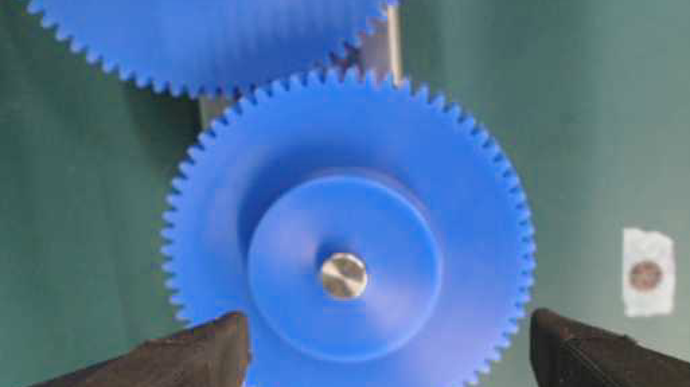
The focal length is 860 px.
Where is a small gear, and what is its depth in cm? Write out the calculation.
Pixel: (347, 211)
Edge pixels: (225, 115), (477, 372)
Size in the image = sqrt((477 - 225)^2 + (372 - 115)^2) = 360 px
Physical size ≈ 9.5 cm
Depth = focal length * physical size / size in the image = 860 * 9.5 / 360 = 22.7 cm
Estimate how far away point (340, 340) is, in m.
0.228
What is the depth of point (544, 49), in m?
0.280
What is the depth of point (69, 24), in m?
0.230
